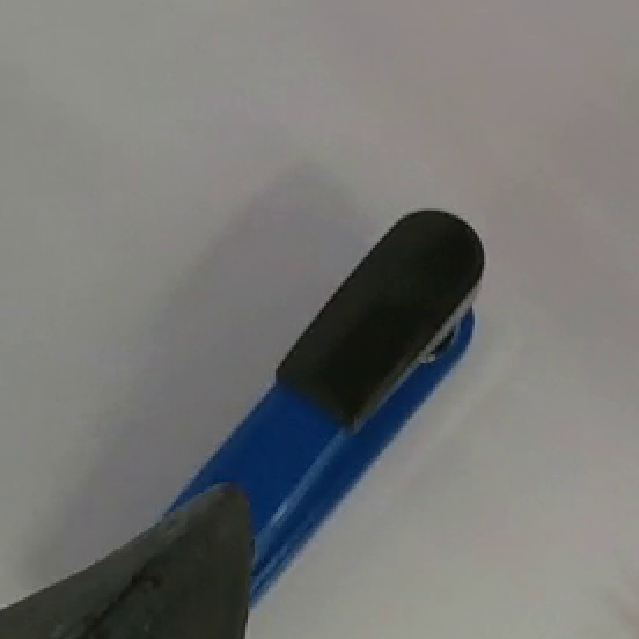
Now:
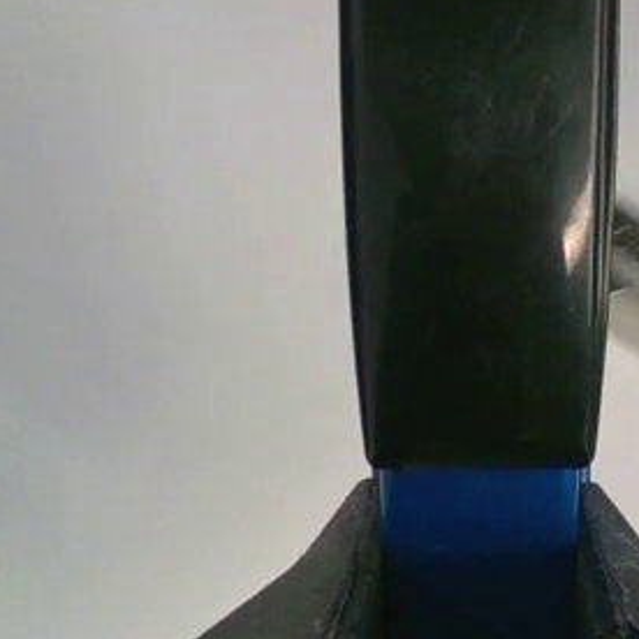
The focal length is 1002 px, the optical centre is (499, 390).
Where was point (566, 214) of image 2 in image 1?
moved
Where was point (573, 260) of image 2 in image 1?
moved
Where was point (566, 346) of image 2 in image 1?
moved
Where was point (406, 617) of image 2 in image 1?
on the gripper
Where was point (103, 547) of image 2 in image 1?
out of view
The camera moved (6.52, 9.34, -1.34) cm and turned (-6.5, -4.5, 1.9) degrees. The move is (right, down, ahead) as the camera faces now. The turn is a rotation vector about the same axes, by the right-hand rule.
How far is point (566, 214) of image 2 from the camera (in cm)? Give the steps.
In image 1: it moved, so can't triangulate
Estimated depth ≈ 10.6 cm
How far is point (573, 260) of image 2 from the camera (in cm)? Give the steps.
In image 1: it moved, so can't triangulate
Estimated depth ≈ 10.7 cm
